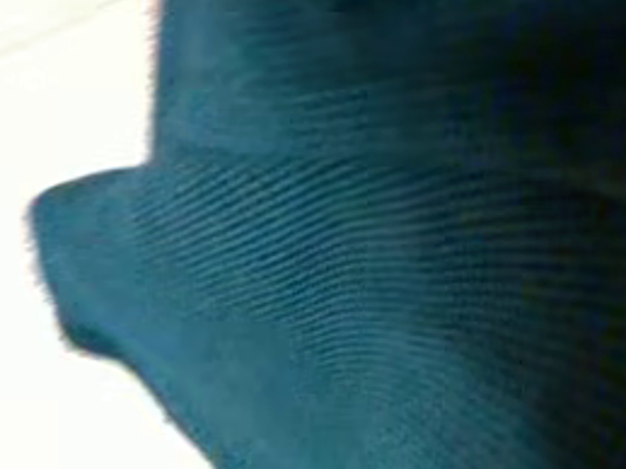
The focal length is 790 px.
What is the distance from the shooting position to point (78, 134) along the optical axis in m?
0.473

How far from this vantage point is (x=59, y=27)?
1.632 feet

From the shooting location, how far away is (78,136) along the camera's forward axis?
47.2 cm

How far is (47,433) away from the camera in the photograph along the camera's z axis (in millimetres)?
411

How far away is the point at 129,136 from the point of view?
1.558 feet

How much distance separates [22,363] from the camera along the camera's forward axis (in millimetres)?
423

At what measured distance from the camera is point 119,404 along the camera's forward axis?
0.418 m
